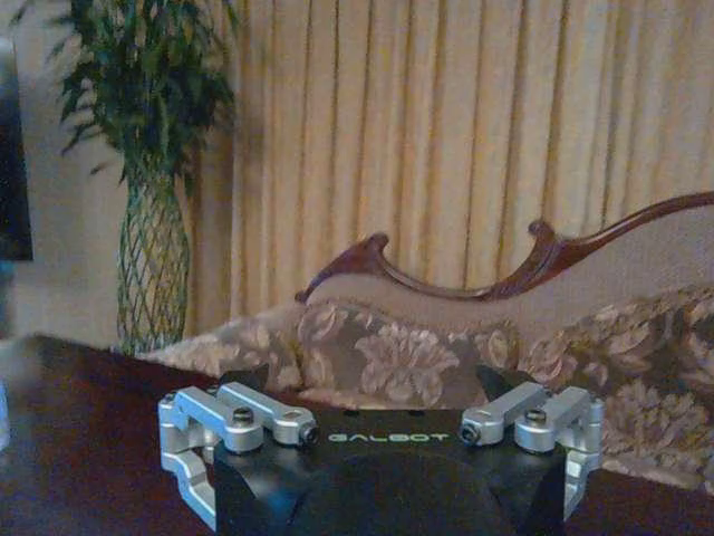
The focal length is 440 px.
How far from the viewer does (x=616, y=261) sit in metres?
1.327

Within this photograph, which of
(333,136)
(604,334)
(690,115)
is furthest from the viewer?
(333,136)

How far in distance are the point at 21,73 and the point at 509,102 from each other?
91.55 inches

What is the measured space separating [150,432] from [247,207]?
86.52 inches

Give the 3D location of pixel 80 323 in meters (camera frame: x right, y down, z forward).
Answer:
(-1.575, 0.303, 2.511)

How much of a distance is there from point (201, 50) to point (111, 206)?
1.211 meters

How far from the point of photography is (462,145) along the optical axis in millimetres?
1983

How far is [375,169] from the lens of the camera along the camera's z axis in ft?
7.126

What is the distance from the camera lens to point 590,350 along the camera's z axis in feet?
3.778

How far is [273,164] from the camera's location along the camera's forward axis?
7.854ft

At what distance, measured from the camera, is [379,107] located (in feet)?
6.961

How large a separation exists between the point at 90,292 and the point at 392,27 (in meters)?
2.203

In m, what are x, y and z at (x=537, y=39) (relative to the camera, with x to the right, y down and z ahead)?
(0.767, -0.962, 1.800)

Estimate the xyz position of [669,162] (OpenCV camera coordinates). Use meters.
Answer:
(1.263, -0.432, 1.724)

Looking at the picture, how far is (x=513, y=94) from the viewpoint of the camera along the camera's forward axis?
1.875m

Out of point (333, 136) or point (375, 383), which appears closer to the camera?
point (375, 383)

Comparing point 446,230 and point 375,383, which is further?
point 446,230

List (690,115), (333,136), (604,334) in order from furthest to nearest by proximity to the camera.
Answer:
1. (333,136)
2. (690,115)
3. (604,334)

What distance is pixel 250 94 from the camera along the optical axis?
239.3 centimetres

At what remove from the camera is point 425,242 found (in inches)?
83.47

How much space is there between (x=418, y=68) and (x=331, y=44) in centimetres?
48.3

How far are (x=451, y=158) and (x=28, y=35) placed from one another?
214.0 centimetres
